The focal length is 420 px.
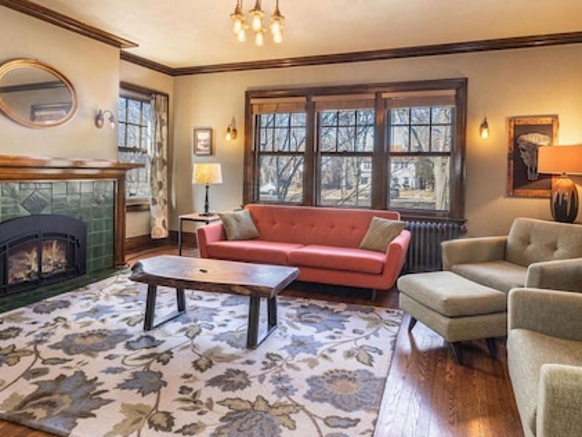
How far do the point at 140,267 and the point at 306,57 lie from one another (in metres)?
3.35

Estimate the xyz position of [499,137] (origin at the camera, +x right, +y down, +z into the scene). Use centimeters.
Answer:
(232, -90, 443)

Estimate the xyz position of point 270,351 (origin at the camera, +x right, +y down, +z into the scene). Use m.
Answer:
(-0.13, 0.88, 2.81)

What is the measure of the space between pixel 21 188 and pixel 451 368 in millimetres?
3987

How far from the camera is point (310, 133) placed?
5.37 meters

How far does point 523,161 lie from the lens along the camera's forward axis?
432cm

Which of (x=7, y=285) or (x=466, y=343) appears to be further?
(x=7, y=285)

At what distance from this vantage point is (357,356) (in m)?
2.74

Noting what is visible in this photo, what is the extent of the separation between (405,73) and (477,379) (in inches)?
141

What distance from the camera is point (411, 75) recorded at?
477 cm

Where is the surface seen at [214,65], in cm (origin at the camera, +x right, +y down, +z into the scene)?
(-102, -210, 578)

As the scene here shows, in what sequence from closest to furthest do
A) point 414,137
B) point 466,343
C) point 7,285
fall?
point 466,343 → point 7,285 → point 414,137

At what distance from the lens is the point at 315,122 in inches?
210

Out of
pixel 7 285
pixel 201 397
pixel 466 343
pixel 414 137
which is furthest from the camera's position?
pixel 414 137

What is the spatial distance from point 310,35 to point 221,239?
2.43m

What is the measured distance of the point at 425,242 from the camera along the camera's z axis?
4.70 m

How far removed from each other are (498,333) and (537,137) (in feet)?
8.56

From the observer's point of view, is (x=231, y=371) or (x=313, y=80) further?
(x=313, y=80)

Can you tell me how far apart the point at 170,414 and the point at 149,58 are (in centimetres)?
480

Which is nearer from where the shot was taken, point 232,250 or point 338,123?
point 232,250

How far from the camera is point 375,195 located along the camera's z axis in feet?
16.6

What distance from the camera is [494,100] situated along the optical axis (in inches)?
174

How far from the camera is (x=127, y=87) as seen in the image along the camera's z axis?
552cm
